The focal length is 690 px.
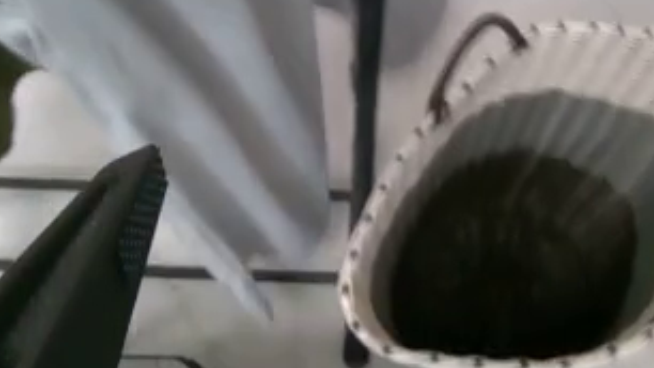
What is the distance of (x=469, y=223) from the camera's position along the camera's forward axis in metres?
1.11

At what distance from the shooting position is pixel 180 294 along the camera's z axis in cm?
114.5

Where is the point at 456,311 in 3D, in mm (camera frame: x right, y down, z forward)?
(202, 198, 1067)

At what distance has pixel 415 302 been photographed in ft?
3.34

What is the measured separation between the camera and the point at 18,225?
1.20 m

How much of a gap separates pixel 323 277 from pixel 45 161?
1.759 ft

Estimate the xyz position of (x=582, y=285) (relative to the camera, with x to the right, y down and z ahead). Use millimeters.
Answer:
(405, 161, 1070)

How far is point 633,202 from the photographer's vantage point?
1.01 m

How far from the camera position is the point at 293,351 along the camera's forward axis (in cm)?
110.3

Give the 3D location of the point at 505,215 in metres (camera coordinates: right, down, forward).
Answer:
(0.294, 0.051, 1.123)

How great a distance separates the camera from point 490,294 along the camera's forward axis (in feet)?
3.58

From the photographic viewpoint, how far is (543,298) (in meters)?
1.08

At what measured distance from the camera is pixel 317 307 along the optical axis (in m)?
1.13
